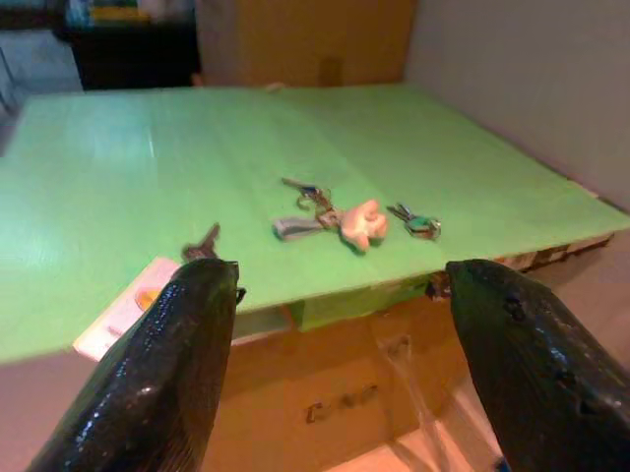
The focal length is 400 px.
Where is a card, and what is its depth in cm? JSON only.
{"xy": [133, 306], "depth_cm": 26.2}
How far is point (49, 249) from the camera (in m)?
0.302
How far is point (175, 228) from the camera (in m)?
0.334
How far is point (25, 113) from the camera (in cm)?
49.5
